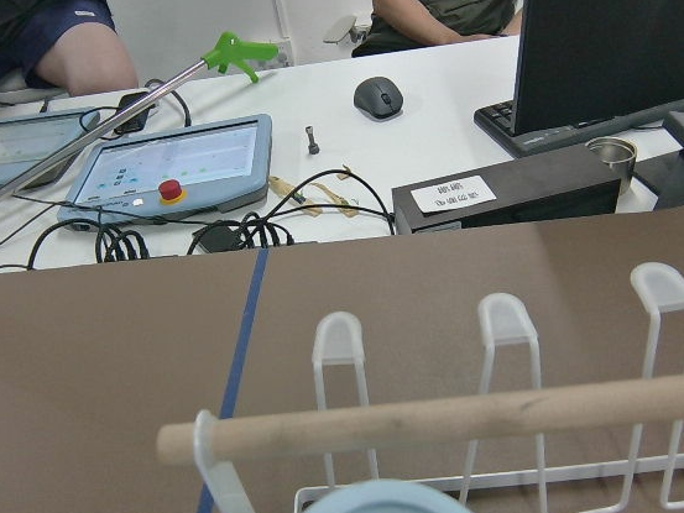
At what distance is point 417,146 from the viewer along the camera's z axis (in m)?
0.832

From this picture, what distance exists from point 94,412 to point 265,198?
42.2 centimetres

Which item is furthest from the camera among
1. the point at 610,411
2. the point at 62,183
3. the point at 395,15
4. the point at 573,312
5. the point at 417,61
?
the point at 395,15

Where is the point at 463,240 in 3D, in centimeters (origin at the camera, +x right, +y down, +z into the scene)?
(10.6, -1.4, 50.4)

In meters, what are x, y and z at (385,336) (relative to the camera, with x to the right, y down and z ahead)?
(0.033, 0.061, 0.435)

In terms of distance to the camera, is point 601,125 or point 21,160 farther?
point 21,160

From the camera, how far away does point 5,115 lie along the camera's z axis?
113.8 centimetres

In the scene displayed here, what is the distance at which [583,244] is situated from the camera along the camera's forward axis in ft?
1.572

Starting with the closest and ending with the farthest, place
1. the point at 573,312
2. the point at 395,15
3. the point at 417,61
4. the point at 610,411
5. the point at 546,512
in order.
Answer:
the point at 610,411, the point at 546,512, the point at 573,312, the point at 417,61, the point at 395,15

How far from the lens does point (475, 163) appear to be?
0.778 meters

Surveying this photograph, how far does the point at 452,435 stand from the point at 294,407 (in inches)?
9.26

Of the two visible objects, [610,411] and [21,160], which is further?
[21,160]

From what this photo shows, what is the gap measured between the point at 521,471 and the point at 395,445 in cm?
17.9

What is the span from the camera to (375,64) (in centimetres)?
107.9

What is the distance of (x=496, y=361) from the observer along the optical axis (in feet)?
1.323

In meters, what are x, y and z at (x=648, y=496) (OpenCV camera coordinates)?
(0.170, 0.133, 0.320)

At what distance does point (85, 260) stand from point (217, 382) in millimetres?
404

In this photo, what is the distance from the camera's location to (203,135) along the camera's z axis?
0.899 m

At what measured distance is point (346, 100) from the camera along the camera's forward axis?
98.2 cm

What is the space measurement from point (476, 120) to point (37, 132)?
75.9 centimetres

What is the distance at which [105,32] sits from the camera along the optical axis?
1.322 meters

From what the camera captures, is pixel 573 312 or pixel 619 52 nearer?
pixel 573 312

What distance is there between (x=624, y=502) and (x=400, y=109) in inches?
28.46
